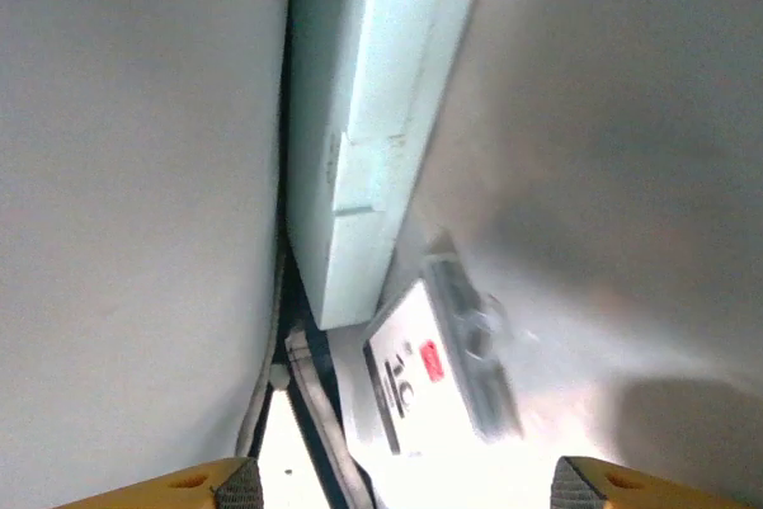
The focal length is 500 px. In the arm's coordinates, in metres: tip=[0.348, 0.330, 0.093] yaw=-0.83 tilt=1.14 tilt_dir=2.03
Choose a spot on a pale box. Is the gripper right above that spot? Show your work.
Pale box: pixel (367, 164)
Going straight down, the gripper lands at: (560, 439)
Error right in the picture ≈ -0.061 m
Error up in the picture ≈ 0.061 m
Picture right, in the arm's axes = (cos(yaw), sin(yaw)) = (cos(-0.83), sin(-0.83)) = (0.675, -0.738)
Picture up, in the arm's axes = (-sin(yaw), cos(yaw)) = (0.738, 0.675)
Move = error right * picture right + error up * picture up = -0.061 * (0.675, -0.738) + 0.061 * (0.738, 0.675) = (0.004, 0.086) m
Target = tip + move = (0.348, 0.330) + (0.004, 0.086) = (0.352, 0.416) m
Distance to move = sqrt(0.004^2 + 0.086^2) = 0.086 m
Lined up (within 0.02 m)? 0.086 >= 0.02, so no
